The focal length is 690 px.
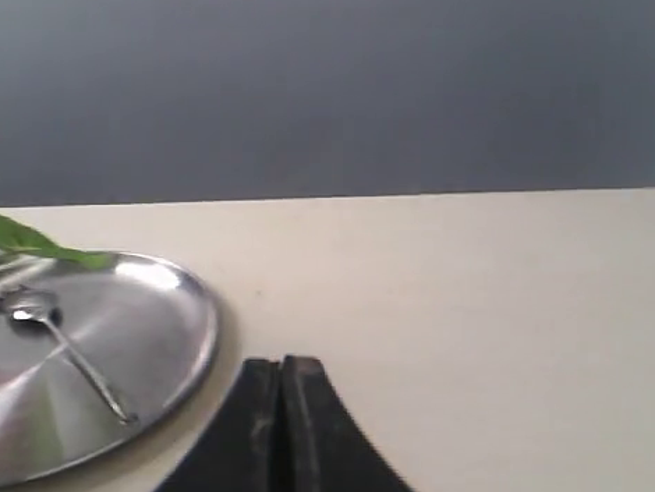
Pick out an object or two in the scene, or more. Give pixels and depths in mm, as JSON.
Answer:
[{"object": "spoon", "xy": [66, 347], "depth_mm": 504}, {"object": "plate", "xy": [169, 335], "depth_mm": 515}]

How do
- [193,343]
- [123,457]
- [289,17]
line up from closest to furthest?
[123,457]
[193,343]
[289,17]

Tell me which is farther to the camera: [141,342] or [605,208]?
[605,208]

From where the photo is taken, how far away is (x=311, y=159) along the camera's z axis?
1011 mm

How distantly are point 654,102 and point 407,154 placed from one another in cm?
34.0

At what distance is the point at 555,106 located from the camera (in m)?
0.979

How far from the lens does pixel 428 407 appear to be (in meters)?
0.448

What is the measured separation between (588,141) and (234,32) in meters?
0.523

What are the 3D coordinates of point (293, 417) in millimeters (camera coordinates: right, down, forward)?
(-5, 23, 94)

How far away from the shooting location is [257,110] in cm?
97.4

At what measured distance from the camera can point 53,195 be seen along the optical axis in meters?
1.020

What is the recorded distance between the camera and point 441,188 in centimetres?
103.8

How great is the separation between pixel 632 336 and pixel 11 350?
1.490 ft

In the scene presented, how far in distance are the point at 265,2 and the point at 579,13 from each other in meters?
0.411

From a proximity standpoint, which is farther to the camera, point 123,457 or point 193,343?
point 193,343

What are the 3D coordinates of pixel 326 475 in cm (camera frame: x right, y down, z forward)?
(0.0, 2.7, 8.1)

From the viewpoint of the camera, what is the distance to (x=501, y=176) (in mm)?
1030

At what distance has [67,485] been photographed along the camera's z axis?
1.302 feet
